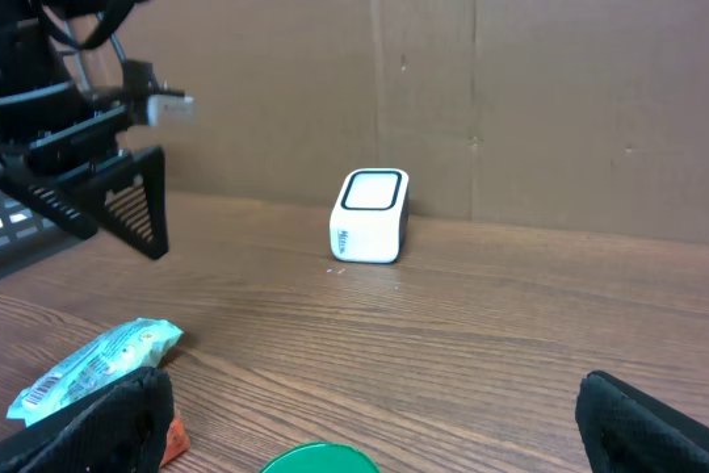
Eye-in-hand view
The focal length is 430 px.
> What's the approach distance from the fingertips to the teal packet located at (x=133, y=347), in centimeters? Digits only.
22
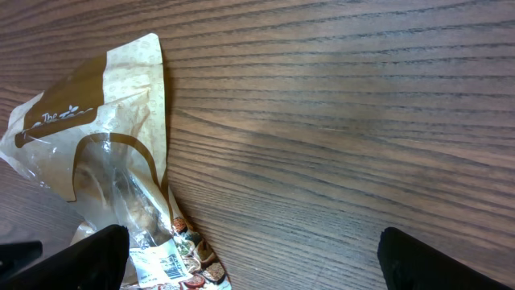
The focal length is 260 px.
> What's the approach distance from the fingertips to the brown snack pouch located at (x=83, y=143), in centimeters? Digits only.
9
